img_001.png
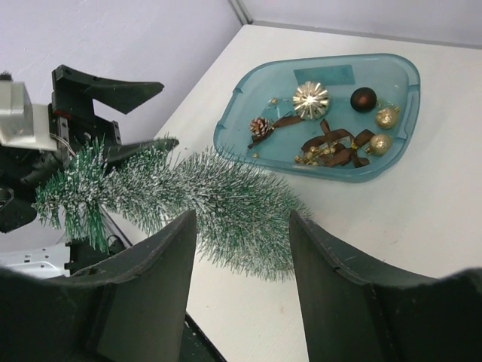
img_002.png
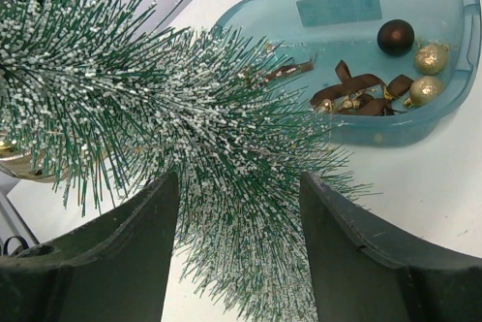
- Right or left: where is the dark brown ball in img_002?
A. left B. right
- B.
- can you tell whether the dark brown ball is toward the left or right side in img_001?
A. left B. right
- B.
